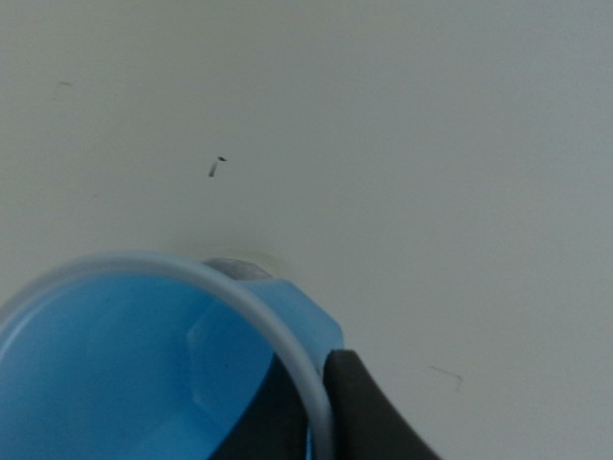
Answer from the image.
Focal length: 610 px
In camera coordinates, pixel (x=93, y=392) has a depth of 14.3 cm.
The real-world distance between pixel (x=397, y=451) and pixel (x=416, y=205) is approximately 20.3 cm.
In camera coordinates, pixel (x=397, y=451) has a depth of 8.2 cm.
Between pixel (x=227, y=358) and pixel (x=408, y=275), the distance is 11.8 cm.
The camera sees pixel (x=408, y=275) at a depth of 27.2 cm.
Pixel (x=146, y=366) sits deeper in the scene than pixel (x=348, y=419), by 6.6 cm.
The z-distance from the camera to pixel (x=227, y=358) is 17.7 cm.
